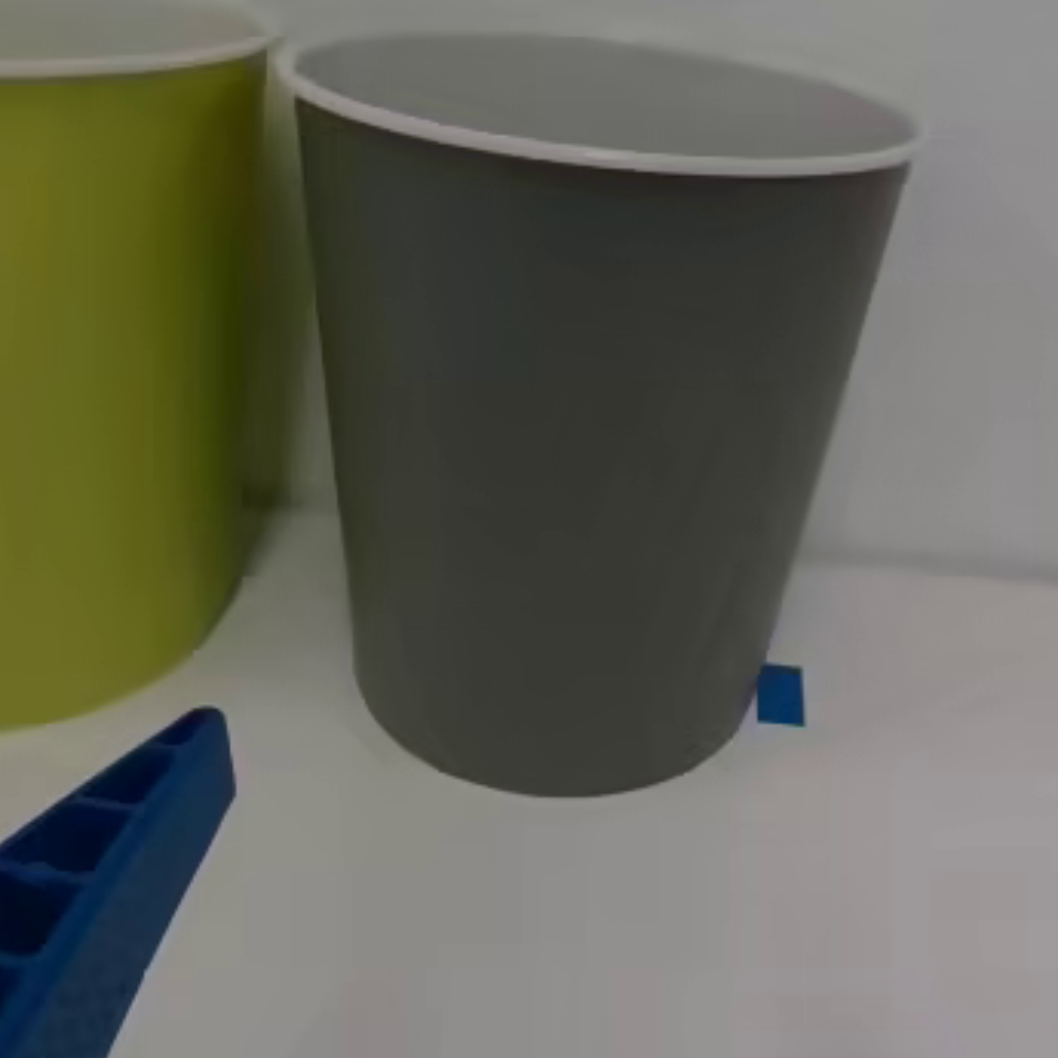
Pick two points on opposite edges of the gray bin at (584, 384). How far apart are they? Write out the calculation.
True size ≈ 28.2 cm
Edges: (601, 44), (601, 792)
Size in the image = 792 − 44 = 748 px
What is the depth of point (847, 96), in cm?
43.9
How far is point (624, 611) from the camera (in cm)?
37.7
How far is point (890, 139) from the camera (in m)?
0.40
